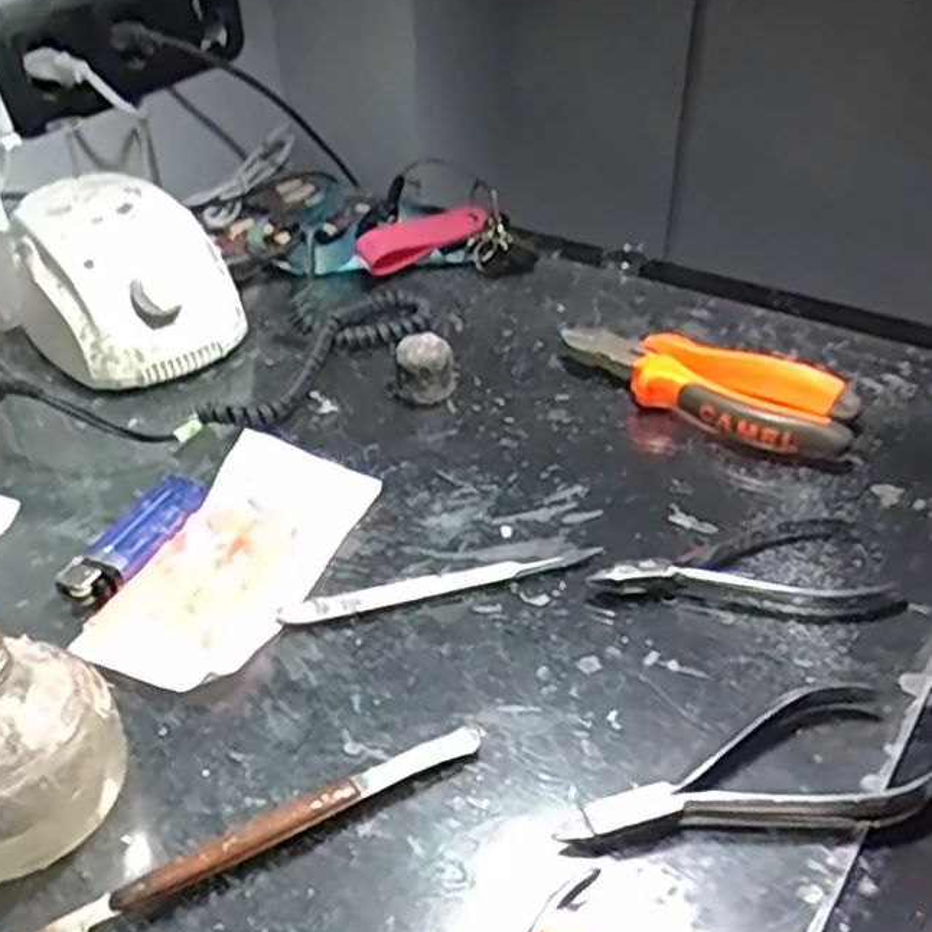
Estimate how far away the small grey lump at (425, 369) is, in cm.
50.5
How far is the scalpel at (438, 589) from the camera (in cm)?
39.4
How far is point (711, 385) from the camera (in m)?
0.470
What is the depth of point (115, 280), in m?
0.507
